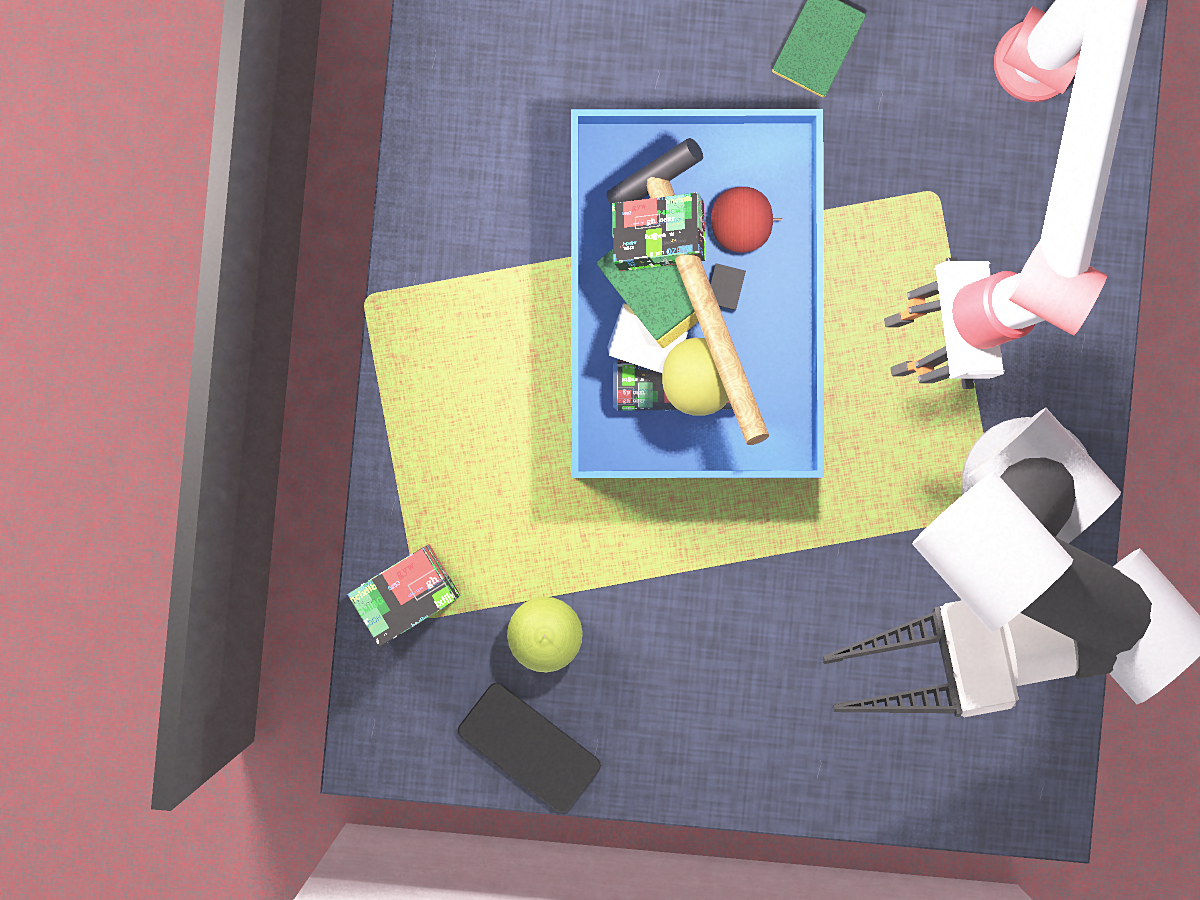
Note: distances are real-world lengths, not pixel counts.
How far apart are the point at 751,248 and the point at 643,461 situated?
0.834 feet

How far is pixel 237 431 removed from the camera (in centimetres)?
506.7

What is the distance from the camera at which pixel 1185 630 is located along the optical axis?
4.618 meters

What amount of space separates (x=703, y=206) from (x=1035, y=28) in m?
0.393

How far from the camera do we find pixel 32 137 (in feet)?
18.973

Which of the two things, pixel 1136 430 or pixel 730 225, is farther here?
pixel 1136 430

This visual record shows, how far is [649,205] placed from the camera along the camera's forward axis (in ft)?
15.765

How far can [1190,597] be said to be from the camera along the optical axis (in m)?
5.783

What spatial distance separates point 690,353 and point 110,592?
4.141ft

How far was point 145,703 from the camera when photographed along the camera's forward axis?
578.3 cm

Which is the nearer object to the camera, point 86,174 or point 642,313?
point 642,313

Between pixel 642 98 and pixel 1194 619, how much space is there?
0.821 m

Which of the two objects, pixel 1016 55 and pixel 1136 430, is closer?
pixel 1016 55

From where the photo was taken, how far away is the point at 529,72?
492.4 cm

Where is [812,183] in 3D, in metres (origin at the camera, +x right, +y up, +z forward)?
(0.223, 0.280, 4.897)

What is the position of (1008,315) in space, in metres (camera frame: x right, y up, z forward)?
(0.386, 0.127, 4.407)

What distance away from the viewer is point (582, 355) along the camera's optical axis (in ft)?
16.143
